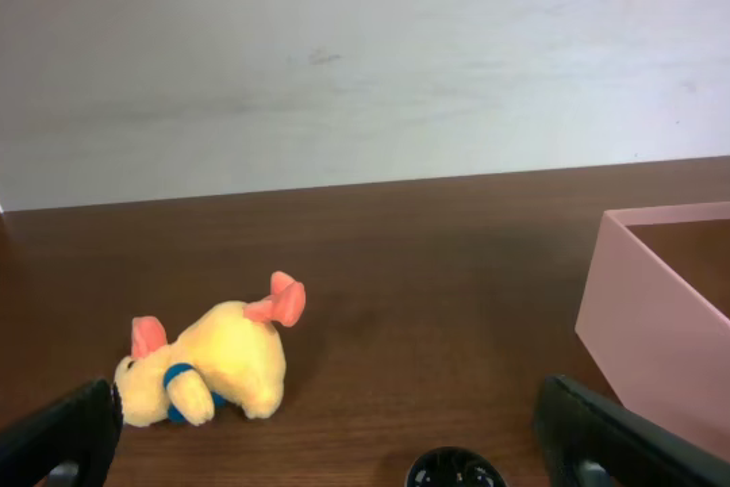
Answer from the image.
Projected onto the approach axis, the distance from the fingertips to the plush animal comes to 14.9 centimetres.
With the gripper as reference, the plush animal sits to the left.
